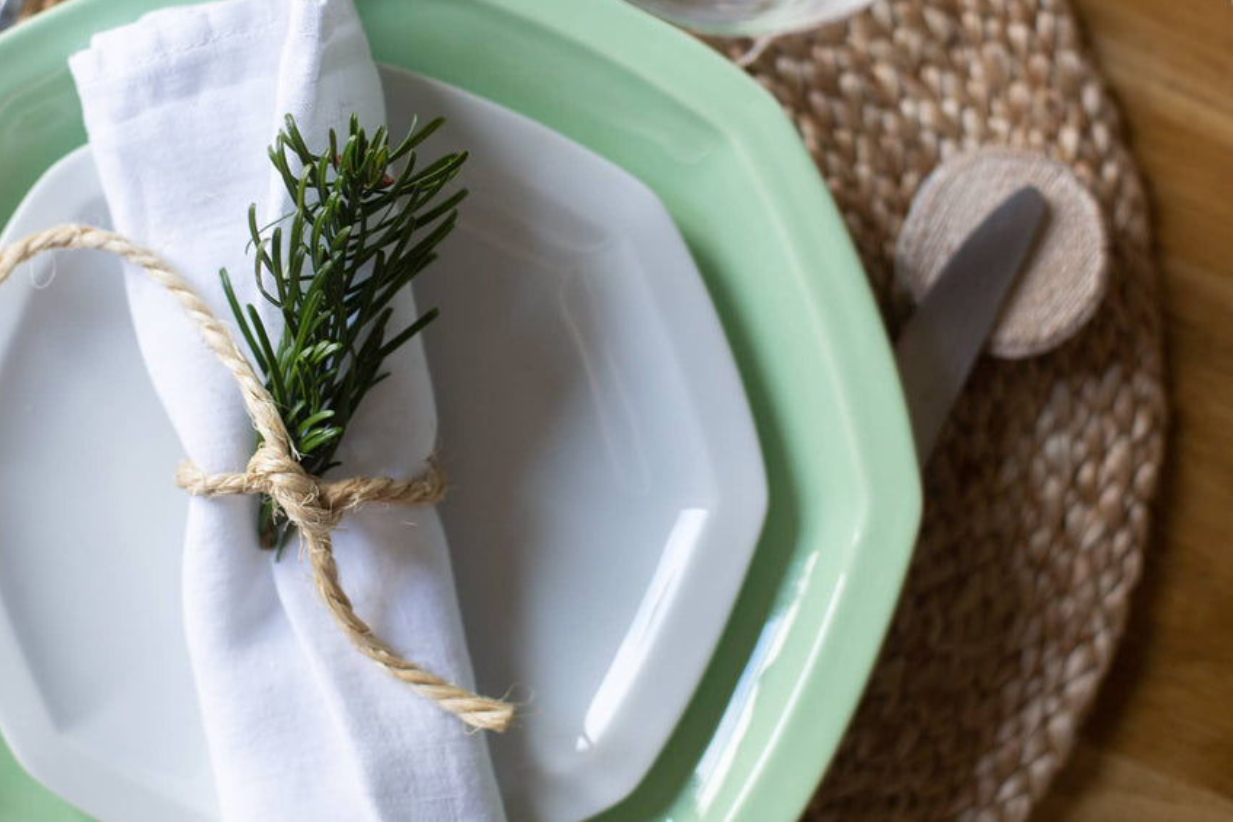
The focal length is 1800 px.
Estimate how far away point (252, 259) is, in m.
0.362
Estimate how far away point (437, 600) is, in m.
0.361
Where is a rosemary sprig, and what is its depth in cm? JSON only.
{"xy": [341, 277], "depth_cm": 34.1}
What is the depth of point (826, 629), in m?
0.372
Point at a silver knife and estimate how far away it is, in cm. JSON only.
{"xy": [961, 312], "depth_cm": 40.9}
